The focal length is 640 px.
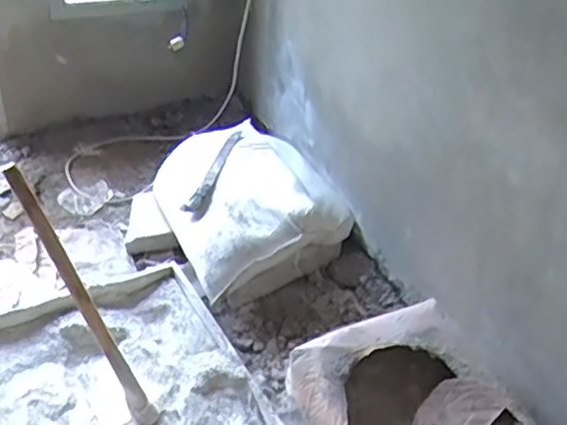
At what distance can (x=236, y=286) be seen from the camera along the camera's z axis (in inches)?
65.53

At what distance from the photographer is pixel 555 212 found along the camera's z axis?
119.0cm

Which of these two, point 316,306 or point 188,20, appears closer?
point 316,306

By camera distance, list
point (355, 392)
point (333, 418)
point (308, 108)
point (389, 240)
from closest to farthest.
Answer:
1. point (333, 418)
2. point (355, 392)
3. point (389, 240)
4. point (308, 108)

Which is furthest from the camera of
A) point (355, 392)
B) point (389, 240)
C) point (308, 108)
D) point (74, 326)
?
point (308, 108)

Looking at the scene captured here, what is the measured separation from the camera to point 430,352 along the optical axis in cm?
128.3

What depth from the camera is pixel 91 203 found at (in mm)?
2014

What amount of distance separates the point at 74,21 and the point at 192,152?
1.970 feet

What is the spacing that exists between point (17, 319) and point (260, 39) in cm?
120.8

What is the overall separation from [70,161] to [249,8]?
80.4cm

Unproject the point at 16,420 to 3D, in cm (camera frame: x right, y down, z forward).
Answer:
(-57.9, 45.2, 135.0)

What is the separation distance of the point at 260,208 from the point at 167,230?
28.8 centimetres

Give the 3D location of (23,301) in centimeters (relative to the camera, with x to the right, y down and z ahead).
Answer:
(-68.9, 23.7, 165.1)

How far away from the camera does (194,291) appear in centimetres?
165.1

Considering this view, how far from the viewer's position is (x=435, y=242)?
1594mm

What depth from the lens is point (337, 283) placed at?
1.819m

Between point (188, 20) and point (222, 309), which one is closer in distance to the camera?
point (222, 309)

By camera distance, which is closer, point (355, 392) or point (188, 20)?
point (355, 392)

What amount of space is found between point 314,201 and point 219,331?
465 millimetres

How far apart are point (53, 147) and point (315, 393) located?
1503 millimetres

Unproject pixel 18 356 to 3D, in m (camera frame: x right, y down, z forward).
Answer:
(-0.635, 0.346, 1.492)

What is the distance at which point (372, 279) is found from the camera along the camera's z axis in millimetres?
1814

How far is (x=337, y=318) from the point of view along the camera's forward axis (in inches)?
68.77
